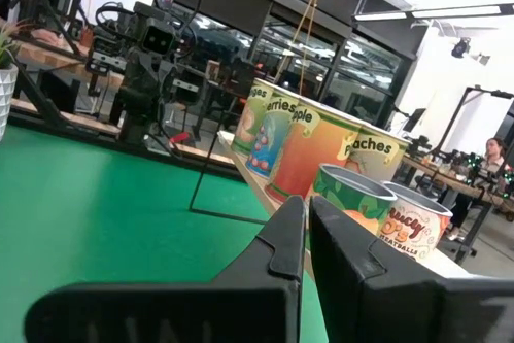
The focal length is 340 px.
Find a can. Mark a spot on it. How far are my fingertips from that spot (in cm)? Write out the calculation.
Where the fingertips would meet: at (314, 214), depth ≈ 10.9 cm
Can: at (252, 116), depth ≈ 44.4 cm
Forward = object depth - fingertip depth = 44.4 - 10.9 = 33.5 cm
Right of the fingertips ≈ -4.8 cm
Down from the fingertips ≈ -7.1 cm
Straight-line distance = sqrt(forward^2 + right^2 + down^2) = sqrt(33.5^2 + (-4.8)^2 + (-7.1)^2) = 34.6 cm
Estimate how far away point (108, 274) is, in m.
0.354
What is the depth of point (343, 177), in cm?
25.3
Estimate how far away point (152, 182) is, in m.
0.626
